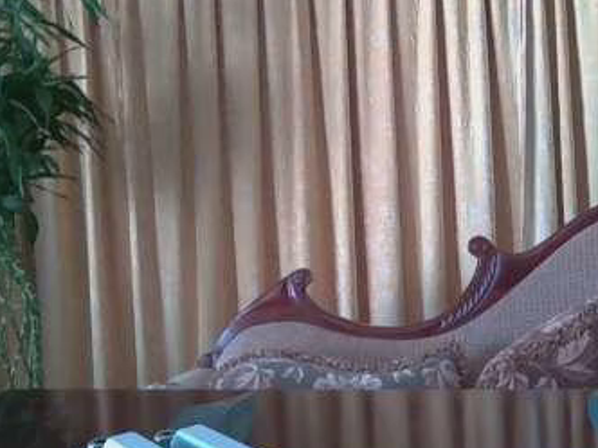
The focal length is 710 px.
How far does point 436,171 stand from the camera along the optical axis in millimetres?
2603

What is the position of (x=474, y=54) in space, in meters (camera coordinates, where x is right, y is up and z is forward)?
(0.646, 0.623, 2.549)

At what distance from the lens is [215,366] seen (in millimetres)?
2260

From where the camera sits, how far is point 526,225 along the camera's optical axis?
250.3 cm

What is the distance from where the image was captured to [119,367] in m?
2.989

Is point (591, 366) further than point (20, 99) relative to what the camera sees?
No

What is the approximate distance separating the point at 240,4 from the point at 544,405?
236.8 cm

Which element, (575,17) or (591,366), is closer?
(591,366)

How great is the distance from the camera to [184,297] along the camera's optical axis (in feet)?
9.647

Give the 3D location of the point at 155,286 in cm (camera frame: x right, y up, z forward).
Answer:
(-57.3, -25.9, 295.5)

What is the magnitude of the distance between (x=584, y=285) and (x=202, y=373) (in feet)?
3.870

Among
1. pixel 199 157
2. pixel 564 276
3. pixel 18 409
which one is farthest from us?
pixel 199 157

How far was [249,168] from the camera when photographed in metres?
2.843

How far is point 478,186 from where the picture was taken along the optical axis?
8.316 ft

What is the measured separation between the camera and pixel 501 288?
80.14 inches

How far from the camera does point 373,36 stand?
2.673 metres

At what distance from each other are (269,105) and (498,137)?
0.898 m

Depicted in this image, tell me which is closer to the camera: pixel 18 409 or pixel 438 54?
pixel 18 409

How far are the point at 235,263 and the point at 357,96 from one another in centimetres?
82.4

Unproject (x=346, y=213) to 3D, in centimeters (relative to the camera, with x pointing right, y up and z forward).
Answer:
(18.8, 4.1, 271.5)

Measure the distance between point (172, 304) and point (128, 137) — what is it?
0.704 meters

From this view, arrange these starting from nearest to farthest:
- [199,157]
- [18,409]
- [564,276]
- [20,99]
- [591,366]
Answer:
1. [18,409]
2. [591,366]
3. [564,276]
4. [20,99]
5. [199,157]

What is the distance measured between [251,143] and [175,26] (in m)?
0.566
